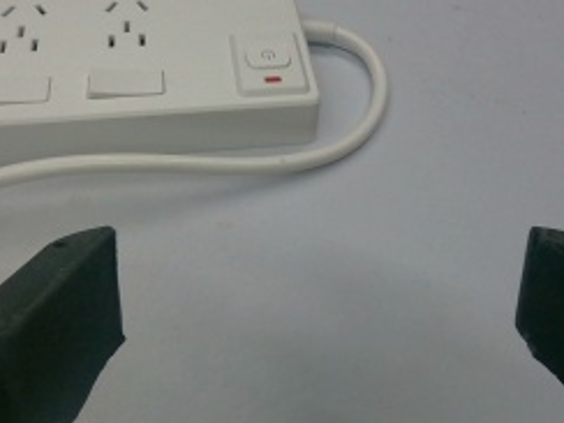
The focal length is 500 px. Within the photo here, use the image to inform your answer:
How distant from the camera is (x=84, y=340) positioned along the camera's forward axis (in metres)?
0.083

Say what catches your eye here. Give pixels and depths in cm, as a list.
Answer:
- power strip (49, 58): 20.4 cm

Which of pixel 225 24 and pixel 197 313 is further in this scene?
pixel 225 24

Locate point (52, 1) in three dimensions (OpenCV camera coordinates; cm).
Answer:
(-10.3, -9.5, 22.4)

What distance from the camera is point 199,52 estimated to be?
0.213m

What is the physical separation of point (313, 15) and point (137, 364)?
199 mm

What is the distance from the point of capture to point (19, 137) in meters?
0.191

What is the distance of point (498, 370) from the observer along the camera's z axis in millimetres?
174

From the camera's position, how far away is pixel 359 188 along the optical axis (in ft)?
0.690

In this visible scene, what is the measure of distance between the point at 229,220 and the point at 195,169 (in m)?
0.024

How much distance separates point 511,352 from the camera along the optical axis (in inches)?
6.99

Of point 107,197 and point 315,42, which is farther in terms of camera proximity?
point 315,42

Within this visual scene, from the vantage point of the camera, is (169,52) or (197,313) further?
(169,52)

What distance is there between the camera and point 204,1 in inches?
9.14

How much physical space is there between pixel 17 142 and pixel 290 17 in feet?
0.421

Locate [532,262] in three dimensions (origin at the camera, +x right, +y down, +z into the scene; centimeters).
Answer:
(4.6, 0.9, 9.3)

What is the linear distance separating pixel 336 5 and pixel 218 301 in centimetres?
18.2

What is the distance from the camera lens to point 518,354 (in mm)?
177
